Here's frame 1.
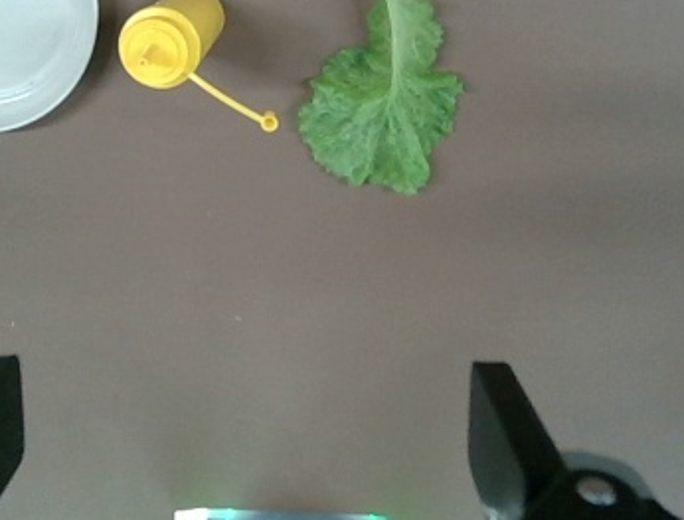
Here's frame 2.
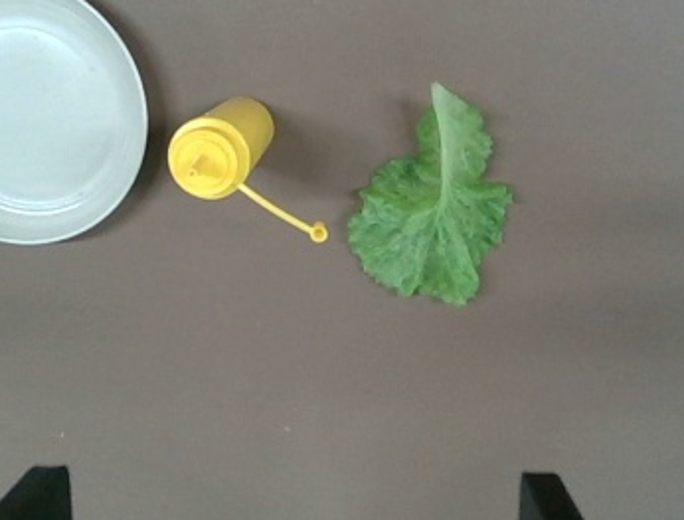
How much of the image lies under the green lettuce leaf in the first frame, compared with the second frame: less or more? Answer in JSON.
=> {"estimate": "more"}
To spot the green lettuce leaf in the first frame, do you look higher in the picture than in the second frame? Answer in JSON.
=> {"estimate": "yes"}
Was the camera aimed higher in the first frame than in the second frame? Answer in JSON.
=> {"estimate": "no"}
